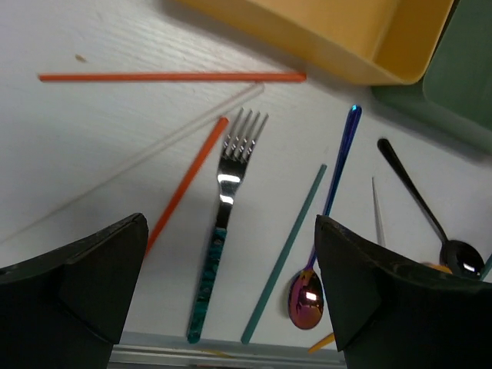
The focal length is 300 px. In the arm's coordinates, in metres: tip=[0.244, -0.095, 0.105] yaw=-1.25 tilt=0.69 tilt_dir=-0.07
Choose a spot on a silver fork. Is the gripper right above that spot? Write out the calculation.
Silver fork: at (241, 138)
Spot straight below the gripper: (197, 178)
Gap right in the image ≈ 0.037 m
Gap up in the image ≈ 0.031 m
Image right, in the arm's axes = (cos(yaw), sin(yaw)) = (cos(-1.25), sin(-1.25)) = (0.315, -0.949)
Image up, in the arm's axes = (-sin(yaw), cos(yaw)) = (0.949, 0.315)
Move = gap right × image right + gap up × image up = 0.037 × (0.315, -0.949) + 0.031 × (0.949, 0.315) = (0.041, -0.025) m
New position = tip + move = (0.244, -0.095) + (0.041, -0.025) = (0.285, -0.120) m
Distance to move = √(0.041² + (-0.025)²) = 0.048 m
Lined up (within 0.02 m)? 0.048 ≥ 0.02, so no
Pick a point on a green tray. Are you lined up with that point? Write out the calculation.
Green tray: at (451, 99)
Spot straight below the gripper: (197, 178)
Gap right in the image ≈ 0.243 m
Gap up in the image ≈ 0.063 m
Image right, in the arm's axes = (cos(yaw), sin(yaw)) = (cos(-1.25), sin(-1.25)) = (0.315, -0.949)
Image up, in the arm's axes = (-sin(yaw), cos(yaw)) = (0.949, 0.315)
Move = gap right × image right + gap up × image up = 0.243 × (0.315, -0.949) + 0.063 × (0.949, 0.315) = (0.136, -0.211) m
New position = tip + move = (0.244, -0.095) + (0.136, -0.211) = (0.380, -0.306) m
Distance to move = √(0.136² + (-0.211)²) = 0.251 m
Lined up (within 0.02 m)? 0.251 ≥ 0.02, so no
